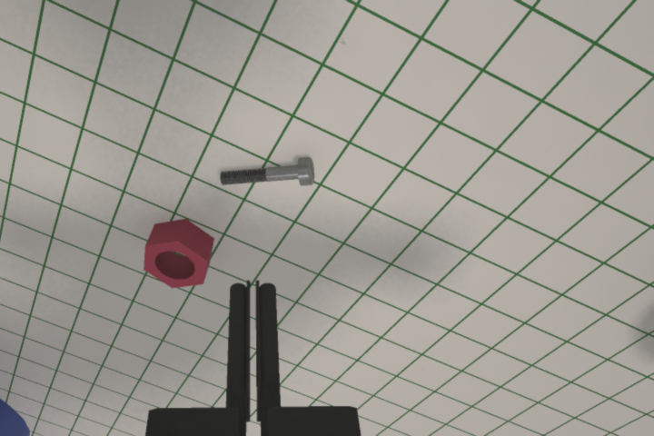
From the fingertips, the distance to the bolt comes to 2.1 in.
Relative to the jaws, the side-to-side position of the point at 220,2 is 0.3 in left.
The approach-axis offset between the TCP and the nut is 2.4 in.
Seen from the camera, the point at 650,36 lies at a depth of 5.1 in.
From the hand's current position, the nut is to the left.
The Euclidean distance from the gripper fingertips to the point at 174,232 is 2.8 in.
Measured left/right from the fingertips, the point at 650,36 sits 3.4 in right.
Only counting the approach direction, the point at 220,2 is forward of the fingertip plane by 2.3 in.
